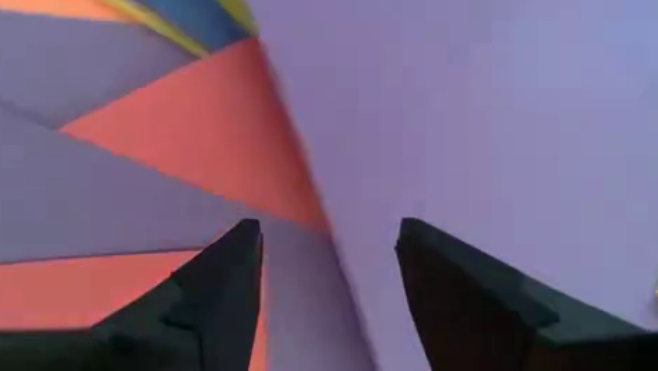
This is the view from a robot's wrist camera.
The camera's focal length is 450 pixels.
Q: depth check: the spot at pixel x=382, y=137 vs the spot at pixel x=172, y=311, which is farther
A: The spot at pixel x=382, y=137
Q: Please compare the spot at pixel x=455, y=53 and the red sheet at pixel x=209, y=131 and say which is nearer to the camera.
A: The red sheet at pixel x=209, y=131
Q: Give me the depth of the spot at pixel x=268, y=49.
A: About 149 mm
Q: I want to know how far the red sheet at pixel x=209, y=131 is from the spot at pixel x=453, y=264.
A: About 98 mm
